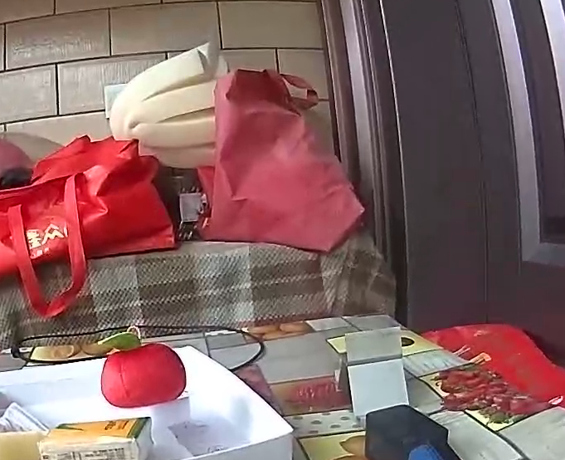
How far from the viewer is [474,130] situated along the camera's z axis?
0.933 meters

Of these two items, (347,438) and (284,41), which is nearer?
(347,438)

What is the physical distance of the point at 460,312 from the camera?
92.9cm

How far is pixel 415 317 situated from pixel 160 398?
64.2 cm

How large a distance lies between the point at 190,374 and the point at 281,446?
0.225 m

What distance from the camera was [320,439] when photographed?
0.411 m

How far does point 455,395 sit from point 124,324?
1.917ft

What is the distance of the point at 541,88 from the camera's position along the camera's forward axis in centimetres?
74.4

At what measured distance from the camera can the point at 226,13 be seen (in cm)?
122.1

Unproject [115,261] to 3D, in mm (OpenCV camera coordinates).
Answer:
(-285, 53, 843)

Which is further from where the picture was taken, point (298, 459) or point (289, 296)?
point (289, 296)

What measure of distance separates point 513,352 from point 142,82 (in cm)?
81.4

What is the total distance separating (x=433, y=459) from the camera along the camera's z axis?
9.8 cm

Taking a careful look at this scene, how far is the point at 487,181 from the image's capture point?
0.923m

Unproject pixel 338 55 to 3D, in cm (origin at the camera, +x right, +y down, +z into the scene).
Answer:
(13.0, -38.1, 107.1)

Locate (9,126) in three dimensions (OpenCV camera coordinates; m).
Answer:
(-0.653, -0.271, 1.109)

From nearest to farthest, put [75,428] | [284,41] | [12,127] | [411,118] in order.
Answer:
[75,428] → [411,118] → [12,127] → [284,41]

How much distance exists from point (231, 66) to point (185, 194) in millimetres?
390

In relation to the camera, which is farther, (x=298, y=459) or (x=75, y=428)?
(x=298, y=459)

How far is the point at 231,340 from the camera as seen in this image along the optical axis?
720mm

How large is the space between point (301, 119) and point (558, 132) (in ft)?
1.506

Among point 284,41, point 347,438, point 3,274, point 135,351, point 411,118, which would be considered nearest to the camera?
point 135,351

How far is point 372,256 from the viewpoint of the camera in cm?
88.6
